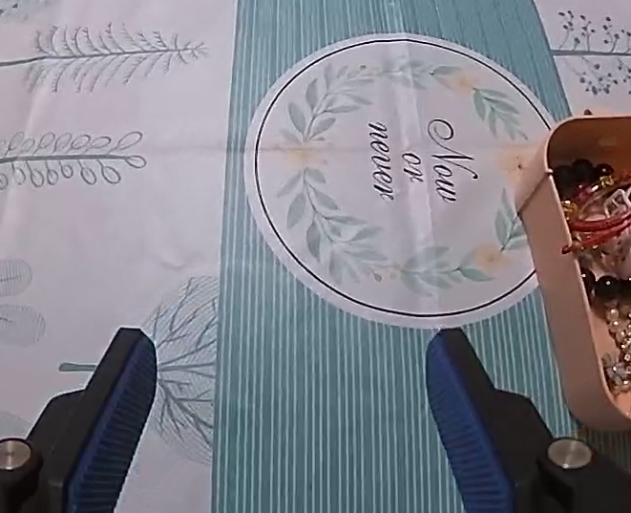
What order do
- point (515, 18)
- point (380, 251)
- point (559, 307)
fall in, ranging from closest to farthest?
point (559, 307), point (380, 251), point (515, 18)

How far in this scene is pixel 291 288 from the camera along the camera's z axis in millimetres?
313

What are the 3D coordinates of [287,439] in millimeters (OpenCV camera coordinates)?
(-13, 91, 283)

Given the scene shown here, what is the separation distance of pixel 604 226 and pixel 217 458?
23.0 centimetres

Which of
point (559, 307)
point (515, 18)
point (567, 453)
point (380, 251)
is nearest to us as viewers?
point (567, 453)

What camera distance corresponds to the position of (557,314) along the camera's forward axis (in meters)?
0.301

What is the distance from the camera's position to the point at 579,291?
27.3 cm

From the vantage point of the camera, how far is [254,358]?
29.8 cm

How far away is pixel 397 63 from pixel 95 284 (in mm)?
236

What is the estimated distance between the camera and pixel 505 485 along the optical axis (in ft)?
0.261

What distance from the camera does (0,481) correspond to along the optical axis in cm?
7.4

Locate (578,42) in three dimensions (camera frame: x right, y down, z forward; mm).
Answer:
(202, -156, 394)

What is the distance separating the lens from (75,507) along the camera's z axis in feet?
0.248

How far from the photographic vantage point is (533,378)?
299mm

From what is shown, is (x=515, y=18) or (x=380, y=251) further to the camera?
(x=515, y=18)

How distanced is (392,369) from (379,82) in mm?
183

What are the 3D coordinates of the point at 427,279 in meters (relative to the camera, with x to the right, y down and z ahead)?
(0.061, 0.013, 0.318)

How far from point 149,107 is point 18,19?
0.148 metres

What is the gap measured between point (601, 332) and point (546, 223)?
0.074 m

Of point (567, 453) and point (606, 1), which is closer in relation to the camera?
point (567, 453)

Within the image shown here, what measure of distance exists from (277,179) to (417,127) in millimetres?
94

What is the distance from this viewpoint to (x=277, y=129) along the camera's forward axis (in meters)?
0.350

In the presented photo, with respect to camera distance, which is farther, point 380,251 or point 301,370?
point 380,251
